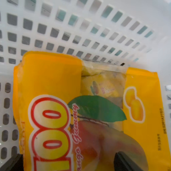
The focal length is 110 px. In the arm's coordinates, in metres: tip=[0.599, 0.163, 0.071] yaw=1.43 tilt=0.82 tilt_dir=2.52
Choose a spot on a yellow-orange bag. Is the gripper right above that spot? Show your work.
Yellow-orange bag: at (67, 104)
Spot straight below the gripper: (69, 162)
Gap right in the image ~ -0.007 m
Gap up in the image ~ 0.043 m
Image right, in the arm's axes = (cos(yaw), sin(yaw)) = (cos(1.43), sin(1.43)) = (0.140, 0.990)
Image up, in the arm's axes = (-sin(yaw), cos(yaw)) = (-0.990, 0.140)
Move = gap right * image right + gap up * image up = -0.007 * (0.140, 0.990) + 0.043 * (-0.990, 0.140) = (-0.044, -0.001) m
New position = tip + move = (0.599, 0.163) + (-0.044, -0.001) = (0.555, 0.162) m
Distance to move = sqrt((-0.044)**2 + (-0.001)**2) = 0.044 m
Lined up (within 0.02 m)? 0.044 >= 0.02, so no
